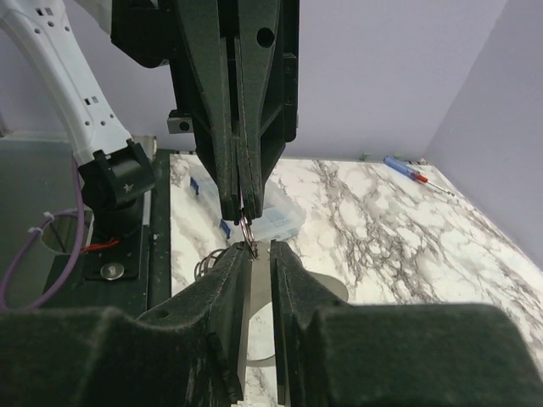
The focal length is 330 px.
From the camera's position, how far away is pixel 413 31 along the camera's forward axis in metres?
0.725

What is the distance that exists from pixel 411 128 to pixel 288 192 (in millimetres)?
441

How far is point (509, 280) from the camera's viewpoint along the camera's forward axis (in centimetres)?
62.2

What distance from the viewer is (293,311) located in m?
0.072

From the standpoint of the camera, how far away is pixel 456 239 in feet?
2.244

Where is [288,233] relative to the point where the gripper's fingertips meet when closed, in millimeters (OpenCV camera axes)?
(32, 29, 432)

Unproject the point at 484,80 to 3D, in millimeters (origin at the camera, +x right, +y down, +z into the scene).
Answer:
(503, -299, 785)

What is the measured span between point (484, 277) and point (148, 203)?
0.628 m

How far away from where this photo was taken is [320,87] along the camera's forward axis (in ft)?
2.495

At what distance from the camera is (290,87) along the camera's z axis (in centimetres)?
18.7

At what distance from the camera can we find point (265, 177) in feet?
0.534

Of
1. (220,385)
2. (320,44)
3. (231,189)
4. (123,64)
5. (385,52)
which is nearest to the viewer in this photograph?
(220,385)

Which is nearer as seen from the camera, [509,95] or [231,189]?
[231,189]

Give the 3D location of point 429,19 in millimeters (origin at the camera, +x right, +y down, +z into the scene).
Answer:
(338, -406, 714)

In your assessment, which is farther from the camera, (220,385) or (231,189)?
(231,189)

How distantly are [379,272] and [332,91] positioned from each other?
43.5 centimetres

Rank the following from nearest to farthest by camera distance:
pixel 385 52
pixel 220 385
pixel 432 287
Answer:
pixel 220 385, pixel 432 287, pixel 385 52

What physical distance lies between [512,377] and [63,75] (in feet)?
1.578

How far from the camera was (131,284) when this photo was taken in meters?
0.457

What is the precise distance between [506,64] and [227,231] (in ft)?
2.370

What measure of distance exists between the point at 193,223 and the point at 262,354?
25.2cm

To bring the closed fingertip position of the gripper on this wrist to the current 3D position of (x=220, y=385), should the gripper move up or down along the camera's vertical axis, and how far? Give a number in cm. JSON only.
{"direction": "down", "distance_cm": 2.7}

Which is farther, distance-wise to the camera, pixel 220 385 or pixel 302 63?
pixel 302 63

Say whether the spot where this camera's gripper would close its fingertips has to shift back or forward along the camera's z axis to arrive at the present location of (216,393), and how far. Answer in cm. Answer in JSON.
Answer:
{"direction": "back", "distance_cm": 6.9}

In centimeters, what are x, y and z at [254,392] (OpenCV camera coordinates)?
(-2.2, 21.6, 38.3)

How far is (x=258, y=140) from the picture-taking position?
143 mm

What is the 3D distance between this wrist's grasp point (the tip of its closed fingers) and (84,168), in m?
0.360
